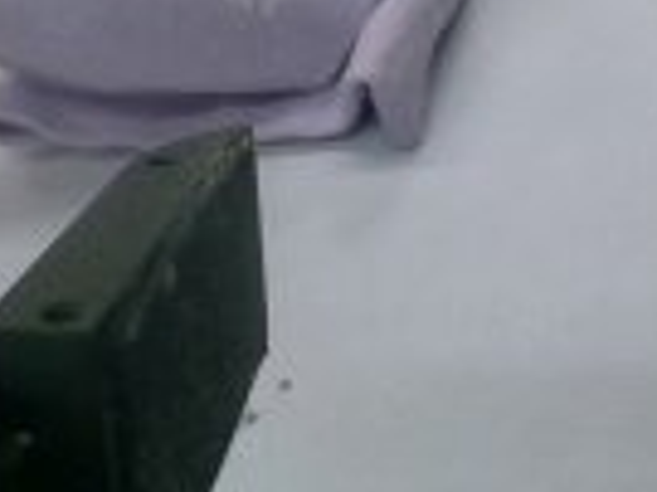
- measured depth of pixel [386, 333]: 18.2 centimetres
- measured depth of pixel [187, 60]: 22.0 centimetres
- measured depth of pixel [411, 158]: 21.3 centimetres
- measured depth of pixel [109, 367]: 7.2 centimetres
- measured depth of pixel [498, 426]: 16.1 centimetres
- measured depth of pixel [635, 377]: 15.9 centimetres
